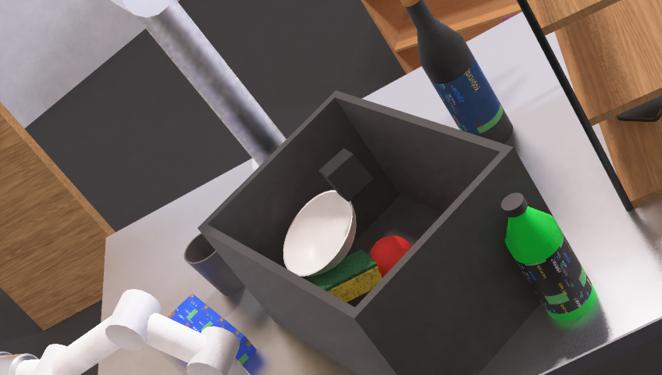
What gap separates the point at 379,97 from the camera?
85.68 inches

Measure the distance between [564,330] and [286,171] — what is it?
1.604 feet

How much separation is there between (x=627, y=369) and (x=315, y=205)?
833mm

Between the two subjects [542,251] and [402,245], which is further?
[402,245]

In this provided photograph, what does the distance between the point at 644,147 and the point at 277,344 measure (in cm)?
61.7

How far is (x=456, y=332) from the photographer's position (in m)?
1.533

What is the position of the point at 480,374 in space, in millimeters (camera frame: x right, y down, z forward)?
(196, 245, 1573)

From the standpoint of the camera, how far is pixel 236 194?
5.772 feet

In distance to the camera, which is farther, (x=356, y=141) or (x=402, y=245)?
(x=356, y=141)

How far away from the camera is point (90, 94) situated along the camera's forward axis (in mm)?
4442

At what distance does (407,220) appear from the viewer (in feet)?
6.151

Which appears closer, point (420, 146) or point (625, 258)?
point (625, 258)

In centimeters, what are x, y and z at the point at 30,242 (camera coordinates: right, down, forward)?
(-81.6, 15.0, 325.7)

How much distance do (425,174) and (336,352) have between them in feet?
0.982

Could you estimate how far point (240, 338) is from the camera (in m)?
1.820

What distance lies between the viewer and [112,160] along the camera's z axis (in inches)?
156.62

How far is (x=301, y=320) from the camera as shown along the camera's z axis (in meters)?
1.692
